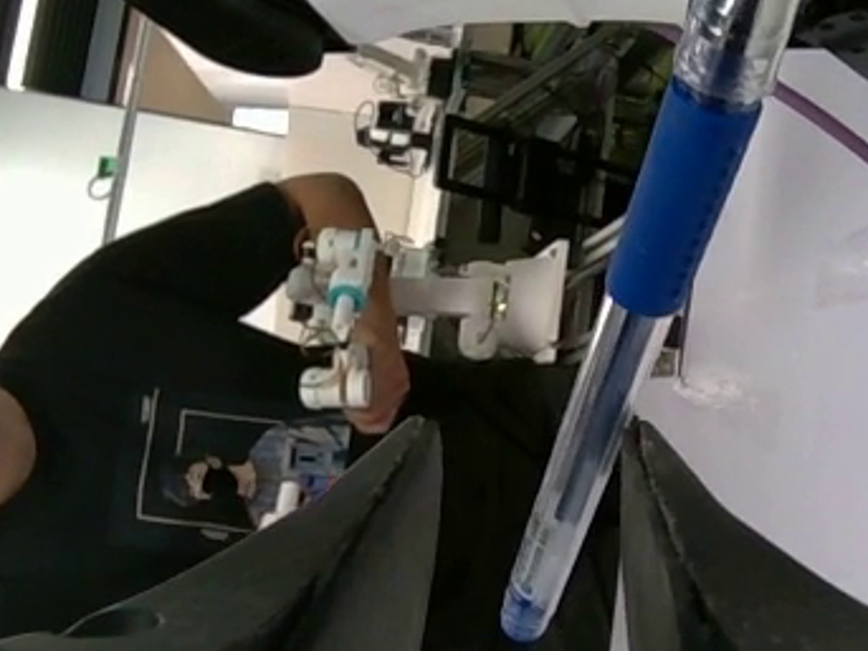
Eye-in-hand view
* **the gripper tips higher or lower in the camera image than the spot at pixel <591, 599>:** higher
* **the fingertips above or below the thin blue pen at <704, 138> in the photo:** below
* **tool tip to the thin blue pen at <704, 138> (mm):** 60
